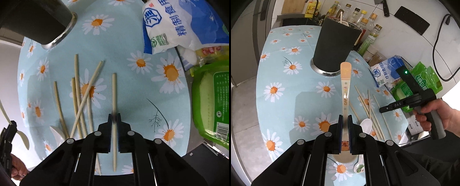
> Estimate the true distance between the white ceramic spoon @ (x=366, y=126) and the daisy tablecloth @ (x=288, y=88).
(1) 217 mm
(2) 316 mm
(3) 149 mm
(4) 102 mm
(1) 217 mm
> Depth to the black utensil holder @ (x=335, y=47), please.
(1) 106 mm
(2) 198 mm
(2) 198 mm
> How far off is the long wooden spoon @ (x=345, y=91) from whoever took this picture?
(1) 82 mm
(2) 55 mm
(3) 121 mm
(3) 121 mm
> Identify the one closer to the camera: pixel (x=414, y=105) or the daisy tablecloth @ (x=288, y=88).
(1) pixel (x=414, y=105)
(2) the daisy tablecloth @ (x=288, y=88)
(1) pixel (x=414, y=105)
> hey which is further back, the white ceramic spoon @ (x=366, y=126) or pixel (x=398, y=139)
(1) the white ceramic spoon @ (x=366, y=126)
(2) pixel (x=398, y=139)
(2) pixel (x=398, y=139)
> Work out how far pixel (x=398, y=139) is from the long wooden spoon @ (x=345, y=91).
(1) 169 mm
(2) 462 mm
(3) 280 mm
(3) 280 mm
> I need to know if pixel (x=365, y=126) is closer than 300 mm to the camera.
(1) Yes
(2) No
(1) Yes
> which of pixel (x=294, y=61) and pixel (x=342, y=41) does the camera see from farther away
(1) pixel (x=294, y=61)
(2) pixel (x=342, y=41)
(1) pixel (x=294, y=61)
